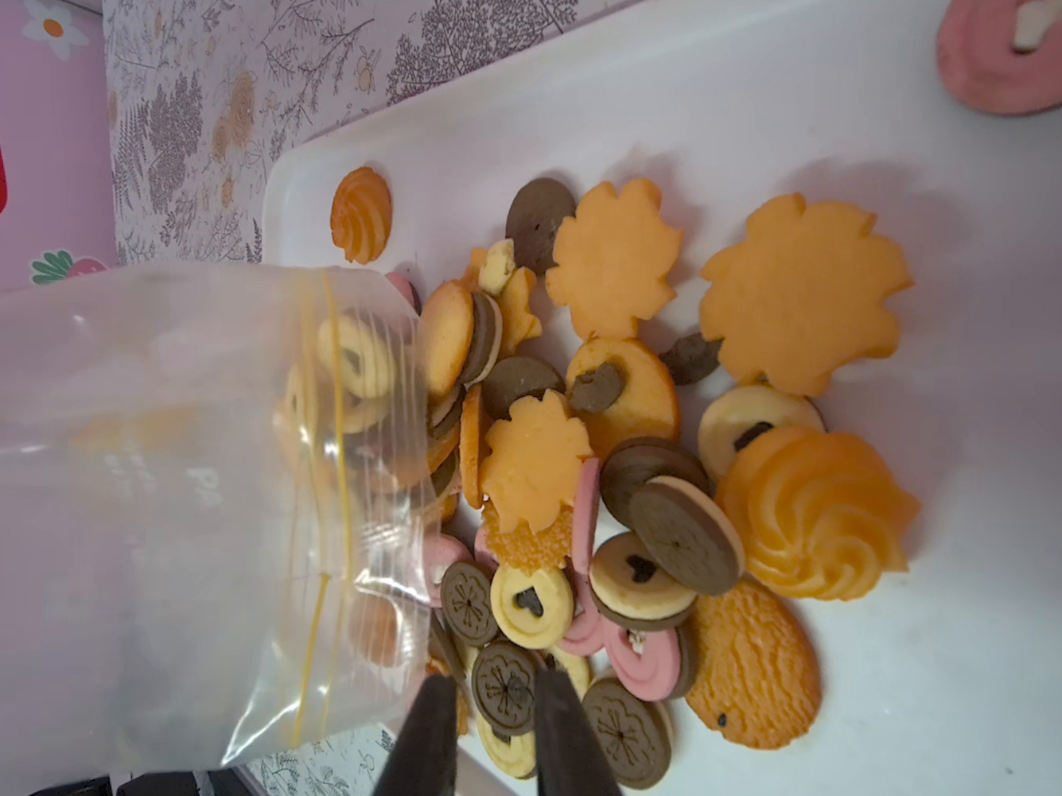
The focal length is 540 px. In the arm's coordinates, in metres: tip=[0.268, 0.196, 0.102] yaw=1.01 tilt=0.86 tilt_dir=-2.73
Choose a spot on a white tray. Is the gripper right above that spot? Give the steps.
White tray: pixel (1044, 677)
Going straight down, the gripper lands at: (662, 608)
Offset right in the picture ~ 0.071 m
Offset up in the picture ~ -0.002 m
Picture right, in the arm's axes = (cos(yaw), sin(yaw)) = (cos(1.01), sin(1.01)) = (0.532, 0.847)
Picture up, in the arm's axes = (-sin(yaw), cos(yaw)) = (-0.847, 0.532)
Move = offset right * picture right + offset up * picture up = 0.071 * (0.532, 0.847) + (-0.002) * (-0.847, 0.532) = (0.039, 0.059) m
Target = tip + move = (0.268, 0.196) + (0.039, 0.059) = (0.307, 0.255) m
Distance to move = sqrt(0.039**2 + 0.059**2) = 0.071 m
Lined up (within 0.02 m)? 0.071 >= 0.02, so no
